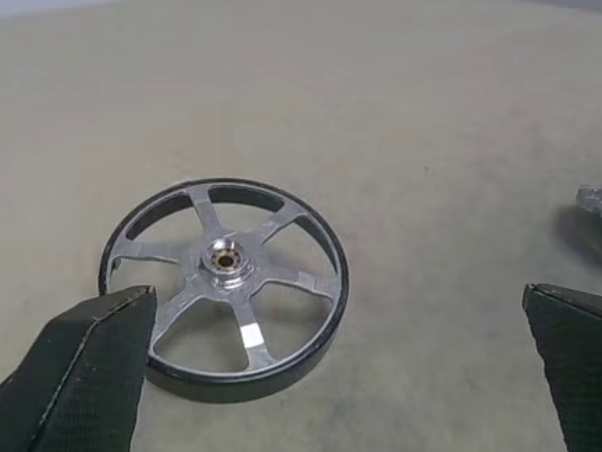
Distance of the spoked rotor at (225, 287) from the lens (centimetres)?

Looks like 16.7 centimetres.

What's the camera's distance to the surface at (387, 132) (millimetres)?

Maybe 313 millimetres.

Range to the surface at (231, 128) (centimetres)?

Maybe 31.1 centimetres.

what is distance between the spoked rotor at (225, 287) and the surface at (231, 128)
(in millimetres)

Best guess: 163 millimetres.

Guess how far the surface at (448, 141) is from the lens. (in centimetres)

30.8 centimetres.

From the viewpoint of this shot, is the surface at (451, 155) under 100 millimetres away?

No

